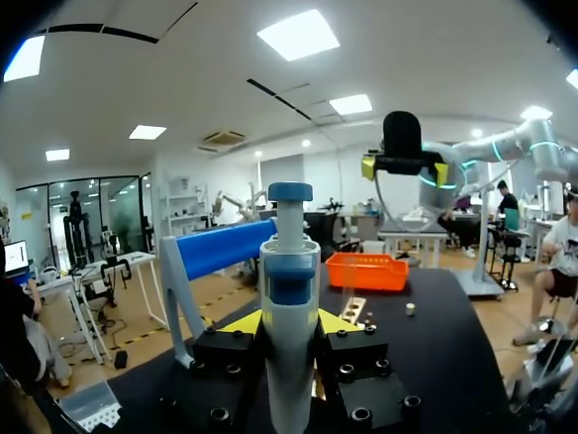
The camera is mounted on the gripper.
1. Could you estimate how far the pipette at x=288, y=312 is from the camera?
8.4cm
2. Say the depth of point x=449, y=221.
347.9cm
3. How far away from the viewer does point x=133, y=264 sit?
128.9cm
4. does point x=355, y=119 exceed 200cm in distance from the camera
yes
